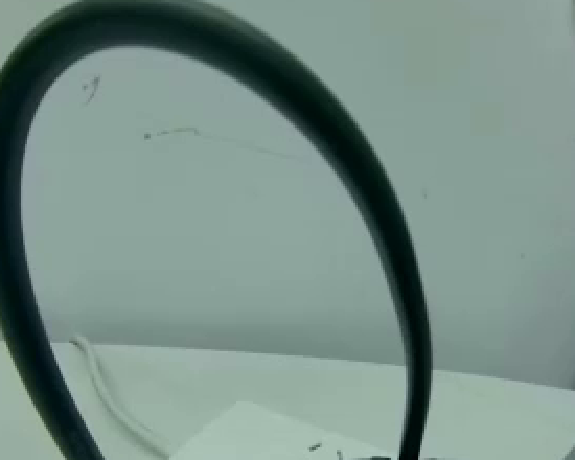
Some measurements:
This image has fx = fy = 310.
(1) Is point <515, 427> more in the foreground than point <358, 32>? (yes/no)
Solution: yes
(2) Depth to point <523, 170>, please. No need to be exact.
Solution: About 0.33 meters from the camera.
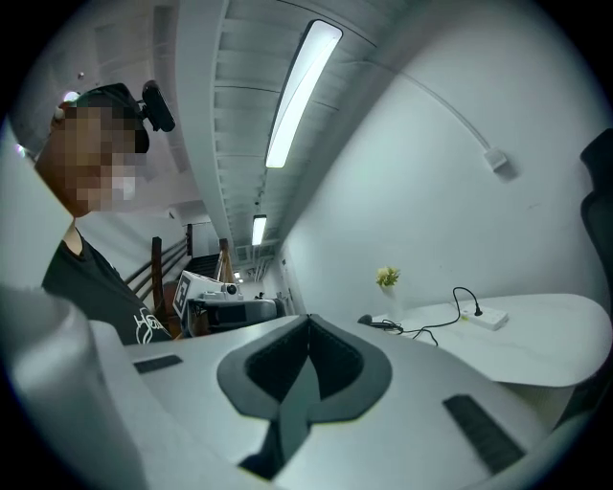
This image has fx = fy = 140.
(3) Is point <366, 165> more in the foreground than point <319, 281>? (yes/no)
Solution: yes
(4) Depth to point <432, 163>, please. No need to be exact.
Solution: About 0.61 meters from the camera.
